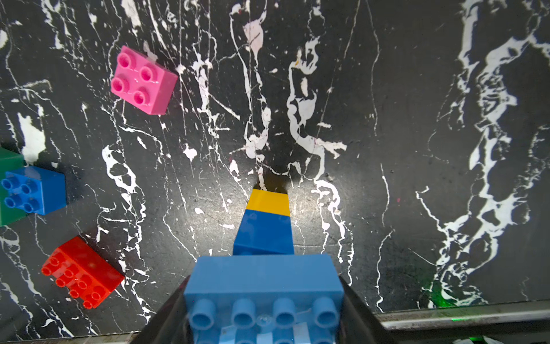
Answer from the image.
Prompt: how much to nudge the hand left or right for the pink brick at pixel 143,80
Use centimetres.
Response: 8.7 to the left

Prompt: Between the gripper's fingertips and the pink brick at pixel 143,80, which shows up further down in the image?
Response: the gripper's fingertips

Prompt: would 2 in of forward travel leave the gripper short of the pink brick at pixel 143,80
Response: yes

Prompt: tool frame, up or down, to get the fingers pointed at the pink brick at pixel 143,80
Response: up

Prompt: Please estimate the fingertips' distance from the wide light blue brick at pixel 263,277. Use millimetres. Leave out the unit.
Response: 25

